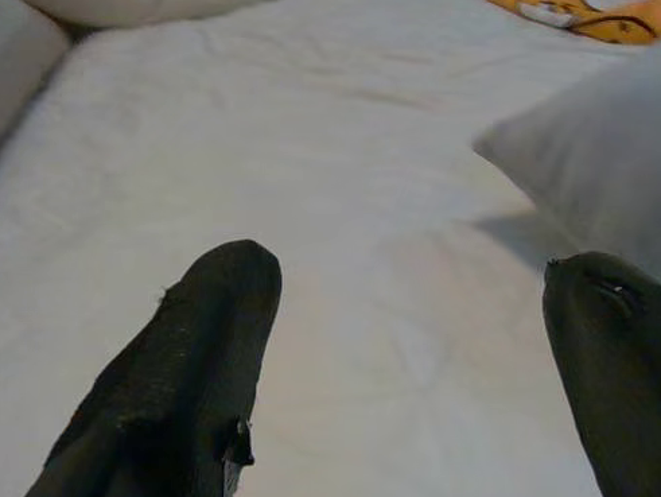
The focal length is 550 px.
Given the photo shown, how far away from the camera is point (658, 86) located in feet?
0.90

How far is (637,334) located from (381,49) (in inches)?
28.98

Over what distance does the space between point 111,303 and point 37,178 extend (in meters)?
0.26

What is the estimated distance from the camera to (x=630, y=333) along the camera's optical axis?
0.07m

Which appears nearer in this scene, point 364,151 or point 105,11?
point 364,151

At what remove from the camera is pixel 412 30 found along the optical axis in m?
0.79

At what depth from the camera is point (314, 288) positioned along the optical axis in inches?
15.07

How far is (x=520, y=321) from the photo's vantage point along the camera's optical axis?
327 mm

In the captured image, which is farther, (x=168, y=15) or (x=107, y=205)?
(x=168, y=15)

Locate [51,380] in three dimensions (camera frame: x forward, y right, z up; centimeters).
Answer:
(35.7, -17.5, -8.3)

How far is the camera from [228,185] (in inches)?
20.26

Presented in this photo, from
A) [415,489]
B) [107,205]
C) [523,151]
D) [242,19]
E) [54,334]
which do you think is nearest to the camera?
[415,489]

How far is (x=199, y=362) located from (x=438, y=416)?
0.806 ft

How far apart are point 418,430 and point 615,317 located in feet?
0.74

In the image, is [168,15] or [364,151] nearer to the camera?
[364,151]

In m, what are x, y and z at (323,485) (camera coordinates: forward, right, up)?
(0.273, -0.003, -0.117)

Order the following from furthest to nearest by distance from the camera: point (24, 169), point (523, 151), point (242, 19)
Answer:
point (242, 19) → point (24, 169) → point (523, 151)

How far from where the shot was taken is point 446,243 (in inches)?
15.56

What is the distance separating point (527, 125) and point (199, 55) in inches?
24.76

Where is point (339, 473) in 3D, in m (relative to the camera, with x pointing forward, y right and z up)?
(0.276, 0.005, -0.112)

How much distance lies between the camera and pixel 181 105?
0.69 metres

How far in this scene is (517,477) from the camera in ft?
0.84

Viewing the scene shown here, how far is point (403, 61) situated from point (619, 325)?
26.70 inches
